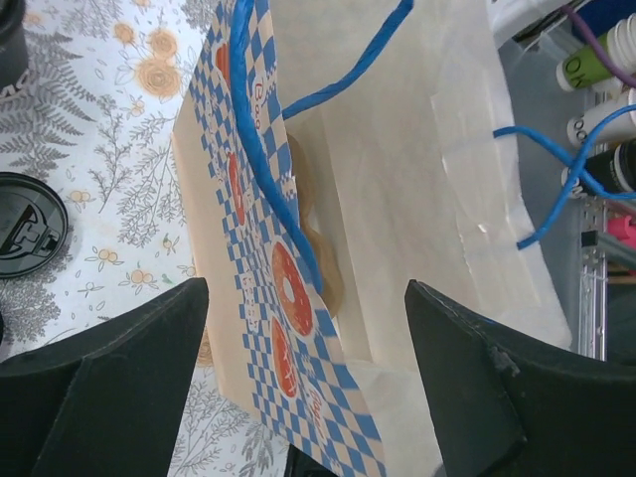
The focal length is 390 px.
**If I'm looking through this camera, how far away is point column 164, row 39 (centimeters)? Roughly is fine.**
It's about 42cm away.

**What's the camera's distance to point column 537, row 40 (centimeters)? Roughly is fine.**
It's 73cm away.

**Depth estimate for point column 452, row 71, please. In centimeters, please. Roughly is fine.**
Point column 452, row 71 sits about 26cm away.

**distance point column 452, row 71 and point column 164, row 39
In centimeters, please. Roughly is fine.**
Best guess: 32cm.

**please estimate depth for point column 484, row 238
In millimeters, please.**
Roughly 251mm from the viewpoint.

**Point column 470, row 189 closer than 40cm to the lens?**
Yes

